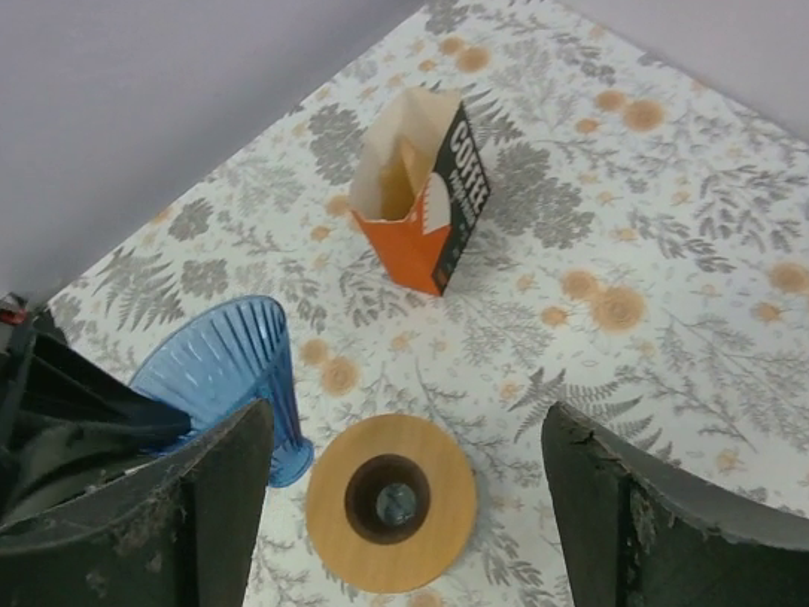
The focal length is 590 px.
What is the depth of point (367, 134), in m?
0.51
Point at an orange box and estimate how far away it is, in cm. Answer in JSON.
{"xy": [425, 131], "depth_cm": 50.7}
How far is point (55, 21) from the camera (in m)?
0.58
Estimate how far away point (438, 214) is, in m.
0.51
